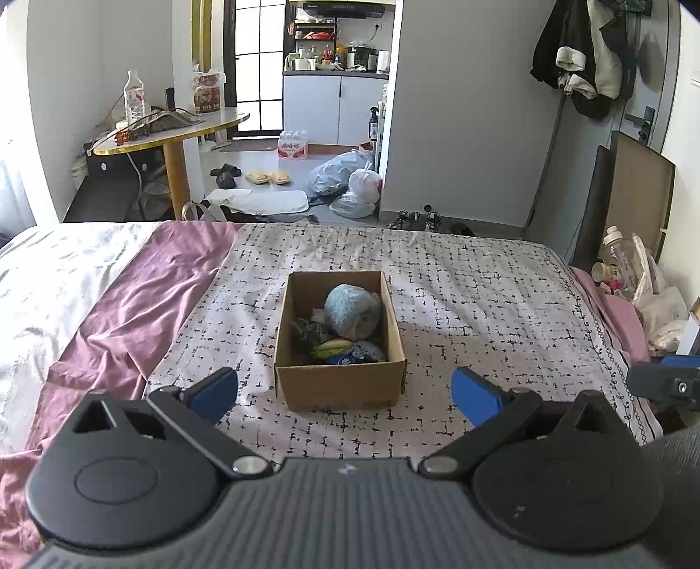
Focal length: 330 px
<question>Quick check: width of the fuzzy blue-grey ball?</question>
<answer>3.6in</answer>
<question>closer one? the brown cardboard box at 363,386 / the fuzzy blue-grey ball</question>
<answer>the brown cardboard box</answer>
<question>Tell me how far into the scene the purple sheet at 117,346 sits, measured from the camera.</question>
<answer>18.9in</answer>
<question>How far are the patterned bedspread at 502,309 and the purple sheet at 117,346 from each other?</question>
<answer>30.1in</answer>
